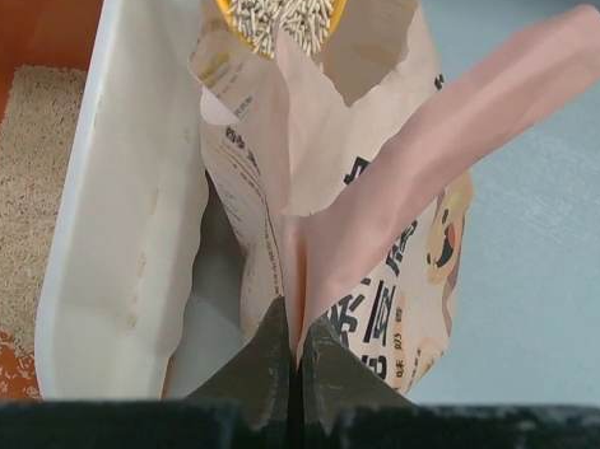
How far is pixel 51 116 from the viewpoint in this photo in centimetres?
45.6

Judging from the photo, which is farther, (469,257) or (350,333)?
(469,257)

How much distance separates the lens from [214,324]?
406mm

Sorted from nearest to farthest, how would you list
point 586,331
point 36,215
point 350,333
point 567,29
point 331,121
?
point 567,29 → point 331,121 → point 350,333 → point 586,331 → point 36,215

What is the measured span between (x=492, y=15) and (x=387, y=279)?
290 mm

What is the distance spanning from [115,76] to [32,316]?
10.14 inches

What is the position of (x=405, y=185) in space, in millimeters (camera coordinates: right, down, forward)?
(20, -7, 94)

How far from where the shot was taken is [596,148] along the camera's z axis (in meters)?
0.359

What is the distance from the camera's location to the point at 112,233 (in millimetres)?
279

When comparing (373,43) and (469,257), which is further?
(469,257)

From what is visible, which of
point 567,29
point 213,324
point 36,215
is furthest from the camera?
point 36,215

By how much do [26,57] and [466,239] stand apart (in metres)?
0.417

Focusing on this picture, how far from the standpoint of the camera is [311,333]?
0.110m

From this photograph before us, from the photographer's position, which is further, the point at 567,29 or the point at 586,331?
the point at 586,331

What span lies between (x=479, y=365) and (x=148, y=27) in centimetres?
31.3

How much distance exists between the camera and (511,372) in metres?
0.351

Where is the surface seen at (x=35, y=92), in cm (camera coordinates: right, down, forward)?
(-24.5, -12.2, 46.3)

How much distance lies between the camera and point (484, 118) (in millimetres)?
95

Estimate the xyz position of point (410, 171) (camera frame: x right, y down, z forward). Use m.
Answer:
(0.021, -0.010, 0.094)

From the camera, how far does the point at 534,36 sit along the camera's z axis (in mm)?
95

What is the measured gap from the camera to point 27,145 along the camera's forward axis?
0.457 m

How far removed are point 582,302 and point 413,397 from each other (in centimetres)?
13.8

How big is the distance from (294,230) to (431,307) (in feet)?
0.474
